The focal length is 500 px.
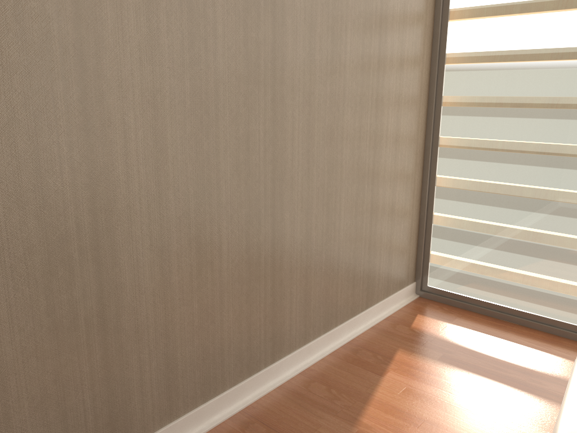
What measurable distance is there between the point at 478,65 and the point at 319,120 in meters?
1.47

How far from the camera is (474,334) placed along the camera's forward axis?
3499 millimetres

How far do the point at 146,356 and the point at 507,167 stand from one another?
2736 millimetres

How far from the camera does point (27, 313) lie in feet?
5.71

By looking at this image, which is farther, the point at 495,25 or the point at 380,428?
the point at 495,25

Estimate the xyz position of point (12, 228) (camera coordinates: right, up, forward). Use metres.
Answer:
(-0.92, -0.04, 1.66)

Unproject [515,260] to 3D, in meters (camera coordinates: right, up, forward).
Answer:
(1.64, -0.32, 3.61)

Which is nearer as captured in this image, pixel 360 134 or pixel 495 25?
pixel 360 134

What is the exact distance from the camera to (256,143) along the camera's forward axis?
246 cm

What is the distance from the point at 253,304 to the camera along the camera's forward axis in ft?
8.68

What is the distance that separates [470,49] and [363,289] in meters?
1.87

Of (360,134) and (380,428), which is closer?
(380,428)

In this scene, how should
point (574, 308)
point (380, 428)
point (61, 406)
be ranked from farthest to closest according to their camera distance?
1. point (574, 308)
2. point (380, 428)
3. point (61, 406)

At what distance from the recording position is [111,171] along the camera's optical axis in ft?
6.23

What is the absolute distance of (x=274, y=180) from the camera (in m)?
2.61

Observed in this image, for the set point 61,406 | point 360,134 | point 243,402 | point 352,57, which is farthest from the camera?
point 360,134

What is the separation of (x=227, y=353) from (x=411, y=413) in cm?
101

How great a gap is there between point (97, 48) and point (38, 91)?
27cm

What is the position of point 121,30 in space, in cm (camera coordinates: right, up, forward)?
(-61, 69, 184)

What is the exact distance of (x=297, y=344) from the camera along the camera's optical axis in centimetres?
301

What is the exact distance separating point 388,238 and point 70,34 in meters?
2.59

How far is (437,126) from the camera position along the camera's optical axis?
3.82 m

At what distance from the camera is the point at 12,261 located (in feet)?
5.49
